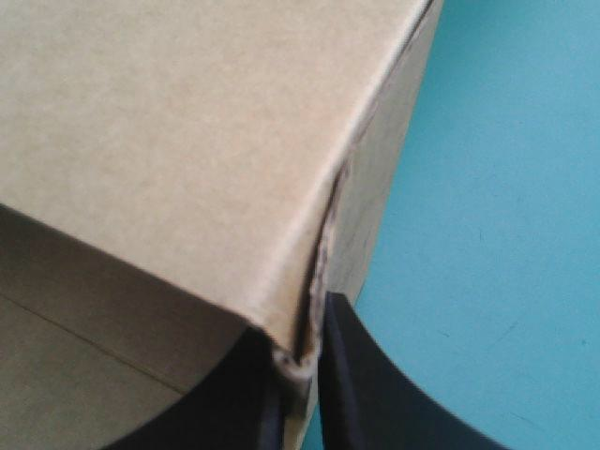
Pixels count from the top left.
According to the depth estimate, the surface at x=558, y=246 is 10.8 inches from the camera.
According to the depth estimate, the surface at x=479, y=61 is 13.4 inches from the camera.
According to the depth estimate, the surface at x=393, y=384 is 3.1 inches from the camera.
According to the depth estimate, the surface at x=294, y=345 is 3.3 inches from the camera.
